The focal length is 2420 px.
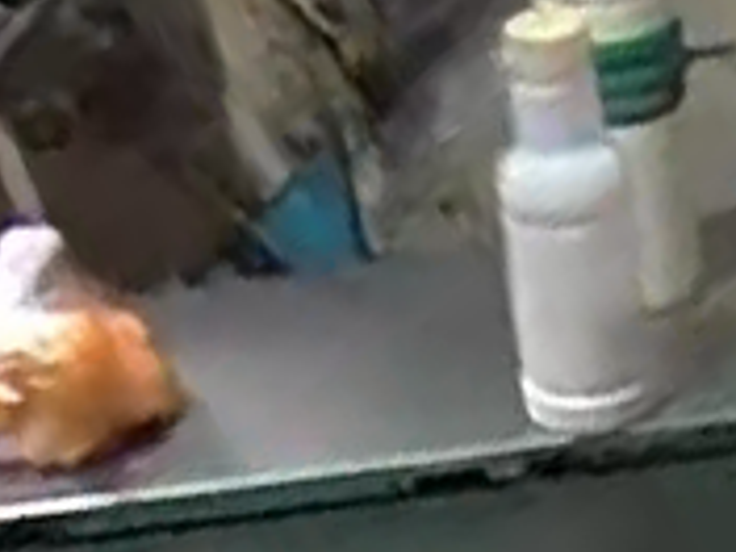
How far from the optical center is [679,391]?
116.2cm

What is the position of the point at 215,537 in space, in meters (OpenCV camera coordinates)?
(-0.072, 0.124, 1.164)

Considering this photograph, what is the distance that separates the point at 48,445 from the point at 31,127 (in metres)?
0.351

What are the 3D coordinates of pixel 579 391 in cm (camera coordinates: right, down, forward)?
(10.0, 5.4, 114.3)

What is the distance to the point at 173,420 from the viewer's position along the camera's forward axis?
119.9 cm

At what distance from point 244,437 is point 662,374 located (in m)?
0.210

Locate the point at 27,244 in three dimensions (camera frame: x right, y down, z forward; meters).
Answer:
(-0.181, -0.017, 1.312)

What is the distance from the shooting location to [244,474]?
1197 millimetres

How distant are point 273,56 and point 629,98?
0.457 meters

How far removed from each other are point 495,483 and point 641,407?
3.15 inches

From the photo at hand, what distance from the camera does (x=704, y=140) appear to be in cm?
142.7

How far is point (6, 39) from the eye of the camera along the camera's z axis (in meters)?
1.559

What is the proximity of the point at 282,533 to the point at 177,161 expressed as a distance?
17.91 inches

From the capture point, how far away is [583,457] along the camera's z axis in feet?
3.846

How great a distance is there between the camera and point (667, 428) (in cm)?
116.3

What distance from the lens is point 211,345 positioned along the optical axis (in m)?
1.232

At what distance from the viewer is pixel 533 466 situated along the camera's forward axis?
3.845 ft

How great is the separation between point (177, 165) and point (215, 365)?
36.4 centimetres
